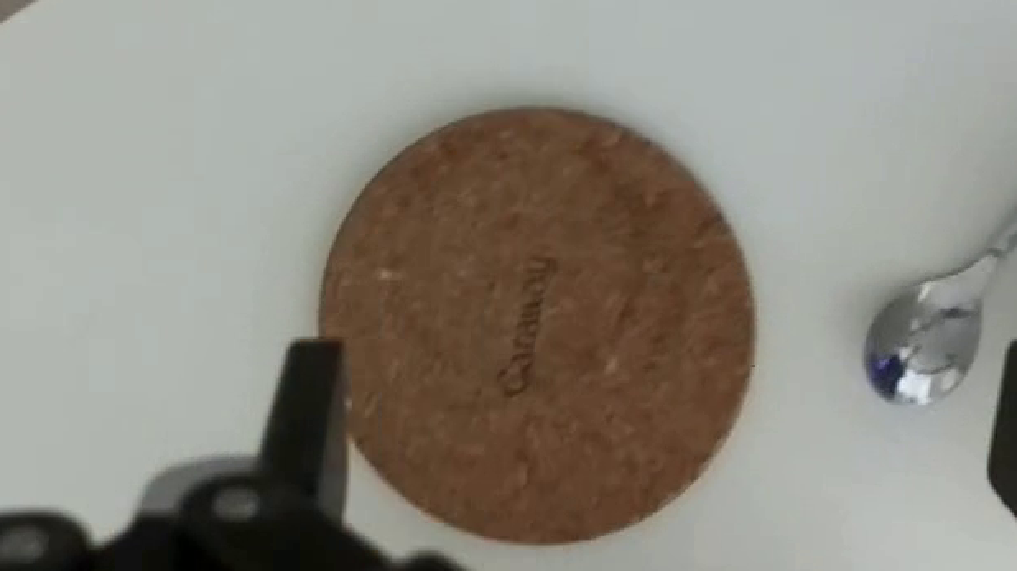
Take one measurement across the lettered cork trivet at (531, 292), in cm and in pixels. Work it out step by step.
True span ≈ 18.1 cm
Edges: (482, 116), (600, 534)
Apparent span = √((600 - 482)² + (534 - 116)²) = 434 px
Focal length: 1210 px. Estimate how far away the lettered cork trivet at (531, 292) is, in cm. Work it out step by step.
Depth = focal length · true span / apparent span = 1210 · 18.1 / 434 = 50.5 cm
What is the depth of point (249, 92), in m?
0.538
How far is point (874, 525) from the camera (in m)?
0.482
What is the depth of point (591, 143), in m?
0.501
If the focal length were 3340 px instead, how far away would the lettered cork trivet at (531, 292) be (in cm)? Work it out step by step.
Depth = focal length · true span / apparent span = 3340 · 18.1 / 434 = 139.3 cm
